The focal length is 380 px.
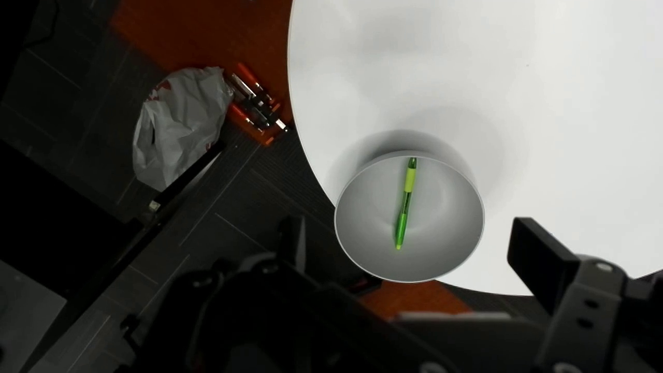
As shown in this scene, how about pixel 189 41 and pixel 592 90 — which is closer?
pixel 592 90

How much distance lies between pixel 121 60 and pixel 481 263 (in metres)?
1.240

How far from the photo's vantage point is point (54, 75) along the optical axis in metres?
1.275

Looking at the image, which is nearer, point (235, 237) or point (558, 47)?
point (558, 47)

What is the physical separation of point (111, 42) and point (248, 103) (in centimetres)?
46.2

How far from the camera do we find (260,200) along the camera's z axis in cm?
141.7

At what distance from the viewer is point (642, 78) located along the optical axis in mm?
405

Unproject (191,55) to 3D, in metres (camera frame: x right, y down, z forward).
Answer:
(-0.451, -0.418, 1.199)

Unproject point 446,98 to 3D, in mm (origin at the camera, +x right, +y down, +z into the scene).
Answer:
(130, -103, 440)

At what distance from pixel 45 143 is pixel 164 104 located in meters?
0.767

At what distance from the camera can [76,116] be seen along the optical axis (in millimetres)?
1336

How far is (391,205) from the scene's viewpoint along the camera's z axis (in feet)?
1.656

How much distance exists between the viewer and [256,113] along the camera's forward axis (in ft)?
4.132

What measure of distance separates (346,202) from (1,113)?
5.052 feet

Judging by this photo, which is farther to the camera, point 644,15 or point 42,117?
point 42,117

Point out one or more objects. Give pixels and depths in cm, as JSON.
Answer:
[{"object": "pen", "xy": [405, 202], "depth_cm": 48.5}, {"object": "bowl", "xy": [451, 243], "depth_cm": 48.1}]

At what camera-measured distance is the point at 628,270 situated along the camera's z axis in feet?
1.672

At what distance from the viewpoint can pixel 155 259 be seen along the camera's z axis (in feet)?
5.234
